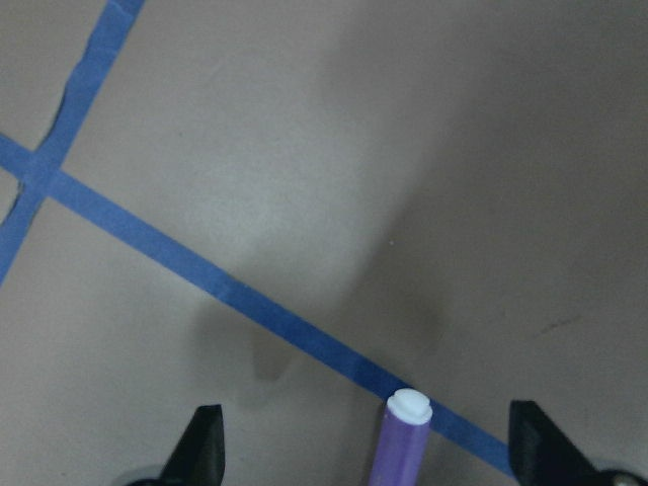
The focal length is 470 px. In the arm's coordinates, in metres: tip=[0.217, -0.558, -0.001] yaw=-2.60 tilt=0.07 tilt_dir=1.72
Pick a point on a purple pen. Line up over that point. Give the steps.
Purple pen: pixel (408, 412)
Where the gripper would land: (362, 401)
Offset right in the image ≈ 0.015 m
Offset up in the image ≈ 0.002 m
Image right, in the arm's axes = (cos(yaw), sin(yaw)) = (cos(-2.60), sin(-2.60)) = (-0.857, -0.516)
Image up, in the arm's axes = (-sin(yaw), cos(yaw)) = (0.516, -0.857)
Move = offset right × image right + offset up × image up = 0.015 × (-0.857, -0.516) + 0.002 × (0.516, -0.857) = (-0.012, -0.009) m
Target = tip + move = (0.217, -0.558) + (-0.012, -0.009) = (0.205, -0.567) m
Distance to move = √((-0.012)² + (-0.009)²) = 0.015 m
Lined up before the move (within 0.02 m)? 0.015 < 0.02, so yes
